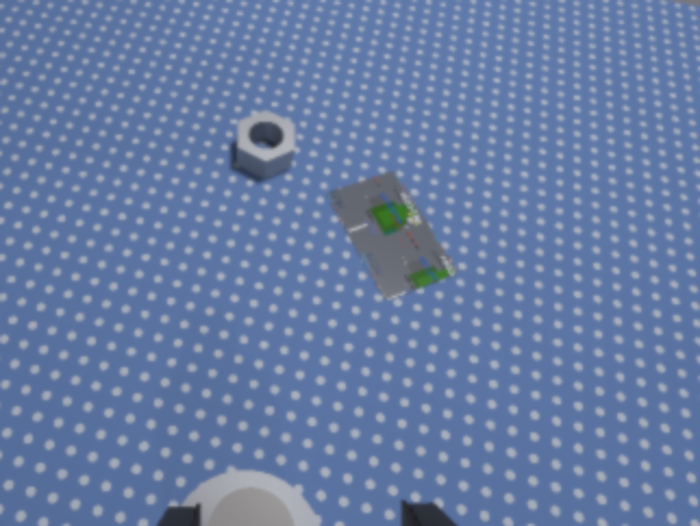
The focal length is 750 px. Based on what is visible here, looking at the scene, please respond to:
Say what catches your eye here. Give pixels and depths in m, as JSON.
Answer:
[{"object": "card", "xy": [392, 235], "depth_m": 0.500}]

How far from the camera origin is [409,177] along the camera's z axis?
20.72 inches

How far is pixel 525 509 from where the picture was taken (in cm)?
43.1

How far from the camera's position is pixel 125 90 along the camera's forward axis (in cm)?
52.4

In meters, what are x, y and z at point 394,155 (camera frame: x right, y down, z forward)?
(0.031, -0.077, 0.534)

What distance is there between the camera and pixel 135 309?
44.5cm

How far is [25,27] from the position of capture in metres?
0.538

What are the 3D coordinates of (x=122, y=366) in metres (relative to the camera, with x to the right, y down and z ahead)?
(-0.131, 0.059, 0.428)

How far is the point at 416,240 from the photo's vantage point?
50.1 cm

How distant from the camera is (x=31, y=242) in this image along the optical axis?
1.490 feet

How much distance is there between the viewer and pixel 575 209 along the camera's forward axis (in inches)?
21.06
